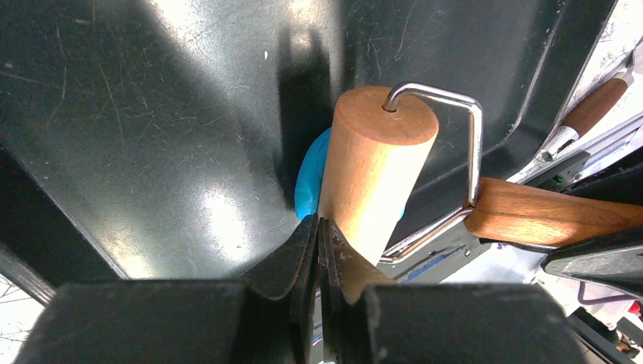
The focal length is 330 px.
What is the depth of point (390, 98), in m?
0.120
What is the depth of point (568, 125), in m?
0.334
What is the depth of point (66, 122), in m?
0.105
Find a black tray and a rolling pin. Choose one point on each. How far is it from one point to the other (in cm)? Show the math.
Black tray: at (168, 96), depth: about 11.8 cm
Rolling pin: at (381, 143), depth: about 11.2 cm
Gap in the image plane: about 7.8 cm
Depth gap = 11.8 - 11.2 = 0.6 cm
Total distance = sqrt(gap in the image plane^2 + depth gap^2) = sqrt(7.8^2 + 0.6^2) = 7.8 cm
